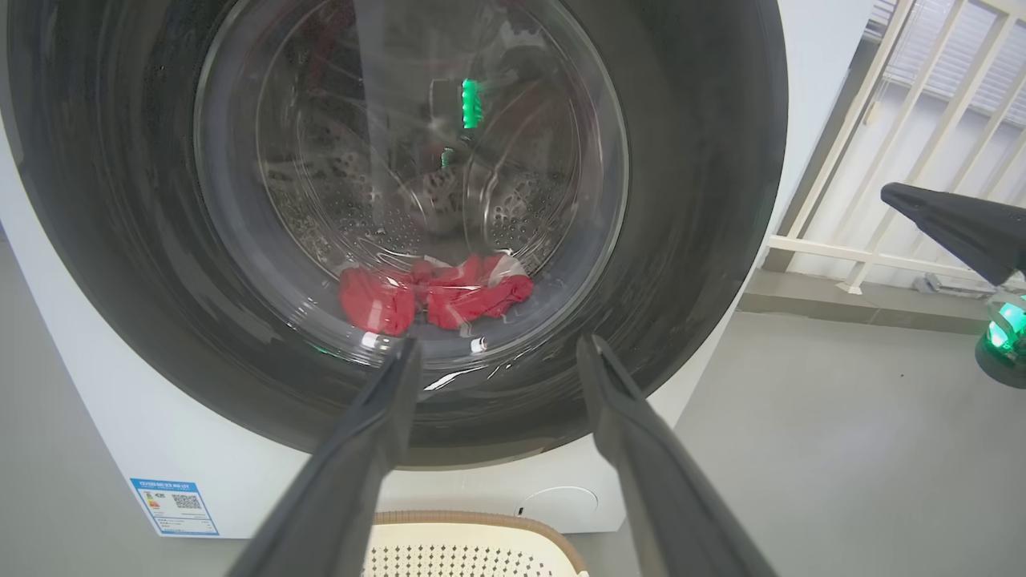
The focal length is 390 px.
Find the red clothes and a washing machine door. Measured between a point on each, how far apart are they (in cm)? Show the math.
Red clothes: at (438, 292), depth ~ 38.8 cm
Washing machine door: at (704, 240), depth ~ 27.6 cm
Gap in the image plane ~ 21.4 cm
Depth gap = 38.8 - 27.6 = 11.2 cm
Total distance = sqrt(gap in the image plane**2 + depth gap**2) = sqrt(21.4**2 + 11.2**2) = 24.2 cm
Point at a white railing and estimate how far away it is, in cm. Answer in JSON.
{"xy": [905, 160], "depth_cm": 128.6}
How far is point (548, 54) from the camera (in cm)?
25.8
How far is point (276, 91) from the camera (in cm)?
27.0
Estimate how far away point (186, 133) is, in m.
0.238
